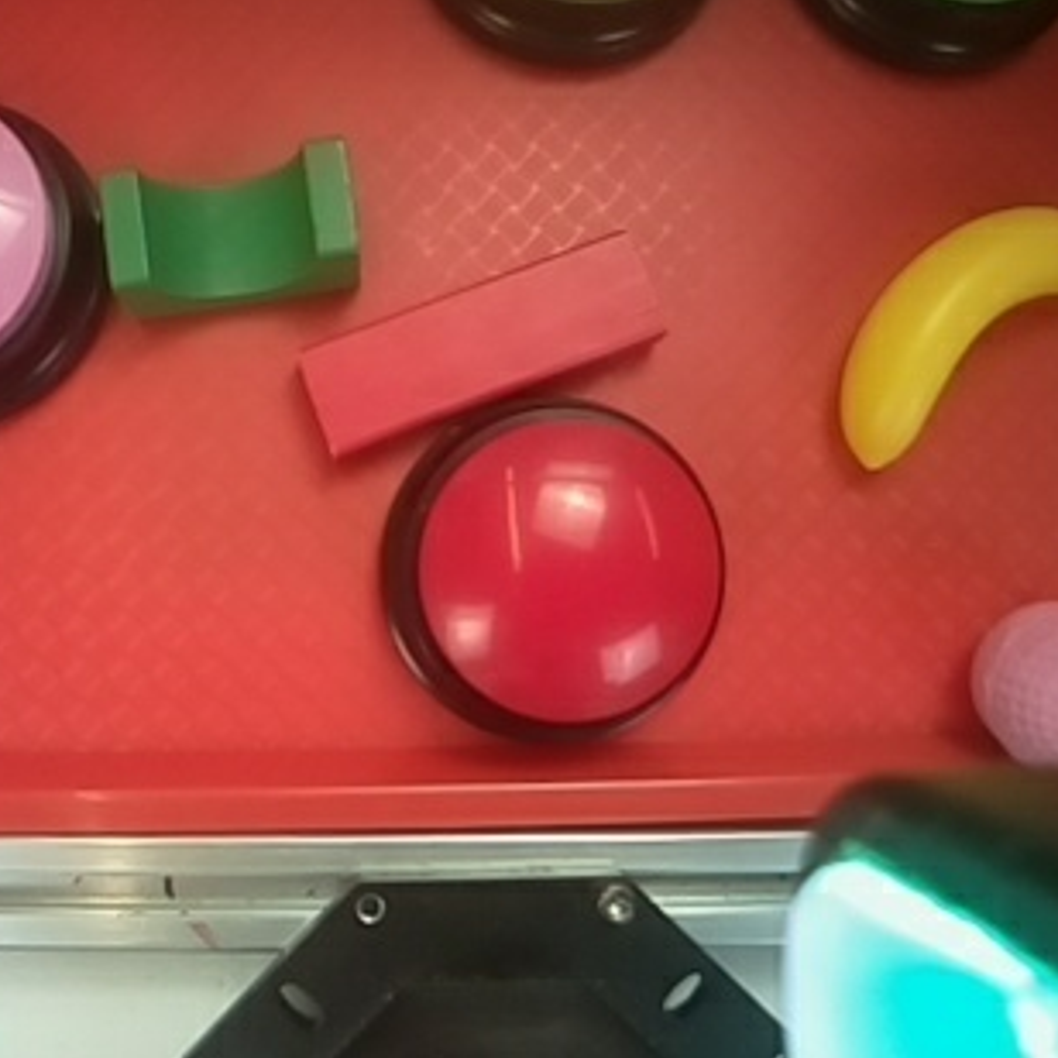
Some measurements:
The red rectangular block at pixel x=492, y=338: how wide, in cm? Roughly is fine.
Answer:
The red rectangular block at pixel x=492, y=338 is roughly 3 centimeters across.
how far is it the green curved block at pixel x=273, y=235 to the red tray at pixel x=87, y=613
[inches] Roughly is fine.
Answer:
The 3D distance between the green curved block at pixel x=273, y=235 and the red tray at pixel x=87, y=613 comes to 4 inches.
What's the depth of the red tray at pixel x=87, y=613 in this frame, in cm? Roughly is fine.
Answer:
The camera is separated from the red tray at pixel x=87, y=613 by 30 centimeters.
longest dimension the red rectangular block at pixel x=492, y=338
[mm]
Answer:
The actual length of the red rectangular block at pixel x=492, y=338 is close to 94 millimeters.
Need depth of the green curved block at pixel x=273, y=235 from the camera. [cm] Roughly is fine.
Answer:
Seen from the camera, the green curved block at pixel x=273, y=235 lies at a depth of 30 centimeters.
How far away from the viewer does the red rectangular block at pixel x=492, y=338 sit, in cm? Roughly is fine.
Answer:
The distance between the lens and the red rectangular block at pixel x=492, y=338 is 30 centimeters.
